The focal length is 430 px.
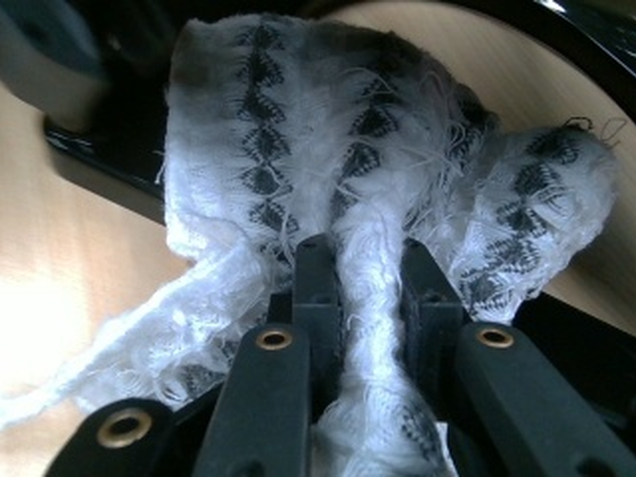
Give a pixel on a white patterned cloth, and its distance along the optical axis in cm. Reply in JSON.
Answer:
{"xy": [346, 158], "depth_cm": 10.0}

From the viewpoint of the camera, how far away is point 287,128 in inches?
4.14

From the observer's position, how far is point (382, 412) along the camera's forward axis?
0.230 feet

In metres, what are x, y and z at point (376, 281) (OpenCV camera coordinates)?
(0.011, 0.008, 0.084)

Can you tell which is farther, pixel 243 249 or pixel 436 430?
pixel 243 249

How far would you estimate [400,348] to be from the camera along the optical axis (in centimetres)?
7.9

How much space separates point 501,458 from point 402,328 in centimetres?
3.0

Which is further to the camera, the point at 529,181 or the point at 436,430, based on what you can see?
the point at 529,181

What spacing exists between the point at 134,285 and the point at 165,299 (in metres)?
0.02

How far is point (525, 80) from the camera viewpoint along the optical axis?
0.21 metres

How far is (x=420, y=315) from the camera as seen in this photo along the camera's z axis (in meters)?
0.07

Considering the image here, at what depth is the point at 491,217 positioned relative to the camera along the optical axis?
0.11m

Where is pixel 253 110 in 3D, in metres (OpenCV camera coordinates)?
(-0.016, -0.031, 0.104)

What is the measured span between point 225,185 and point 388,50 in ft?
0.18

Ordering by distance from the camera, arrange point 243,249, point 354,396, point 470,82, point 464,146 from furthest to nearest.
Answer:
point 470,82 → point 464,146 → point 243,249 → point 354,396

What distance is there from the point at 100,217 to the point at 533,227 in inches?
4.35

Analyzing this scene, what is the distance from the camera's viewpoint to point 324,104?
10.7 centimetres

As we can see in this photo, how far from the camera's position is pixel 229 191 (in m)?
0.10
